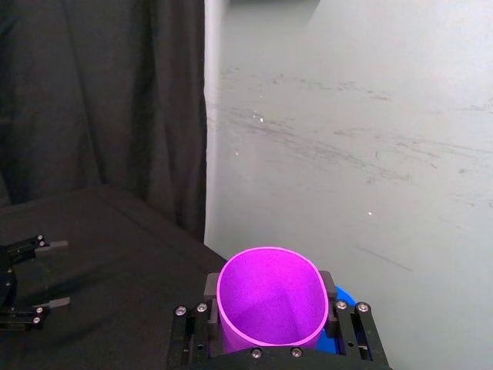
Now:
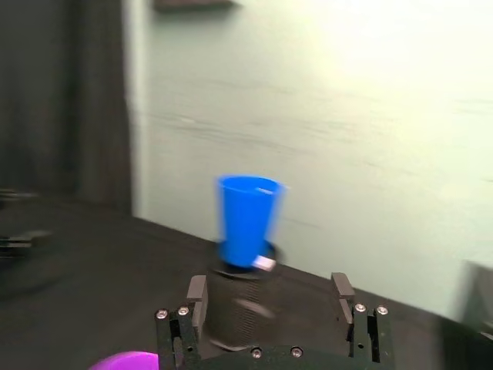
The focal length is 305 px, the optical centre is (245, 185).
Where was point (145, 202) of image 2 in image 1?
[216, 202]
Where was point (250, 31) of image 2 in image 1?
[341, 17]
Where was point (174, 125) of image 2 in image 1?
[247, 126]
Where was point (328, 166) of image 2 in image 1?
[433, 198]
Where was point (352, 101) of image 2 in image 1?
[482, 116]
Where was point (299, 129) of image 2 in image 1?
[396, 147]
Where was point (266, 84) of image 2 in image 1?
[356, 86]
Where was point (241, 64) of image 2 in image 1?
[326, 60]
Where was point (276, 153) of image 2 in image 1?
[362, 172]
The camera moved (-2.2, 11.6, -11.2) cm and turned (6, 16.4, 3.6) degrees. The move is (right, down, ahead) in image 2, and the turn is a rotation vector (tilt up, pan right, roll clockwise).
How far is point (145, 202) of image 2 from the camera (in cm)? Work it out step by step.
In image 1: (216, 202)
Lens distortion: small
Corrected for the turn = (216, 202) rotated by (-6, -16.4, -3.6) degrees = (124, 242)
Shift in y = 242 − 202 = 40 px
Pixels from centre = 242 − 185 = 57 px
Depth = (focal length × move down − pixels from centre × move ahead) ÷ shift = (305 × 11.6 − 57 × (-11.2)) ÷ 40 = (3538 − (-638.4)) ÷ 40 = 4176.4 ÷ 40 = 104.4 cm
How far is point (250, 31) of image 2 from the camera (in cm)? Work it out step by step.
In image 1: (341, 17)
Lens distortion: small
Corrected for the turn = (341, 17) rotated by (-6, -16.4, -3.6) degrees = (240, 60)
Shift in y = 60 − 31 = 29 px
Pixels from centre = 60 − 185 = -125 px
Depth = (focal length × move down − pixels from centre × move ahead) ÷ shift = (305 × 11.6 − (-125) × (-11.2)) ÷ 29 = (3538 − 1400) ÷ 29 = 2138 ÷ 29 = 73.7 cm
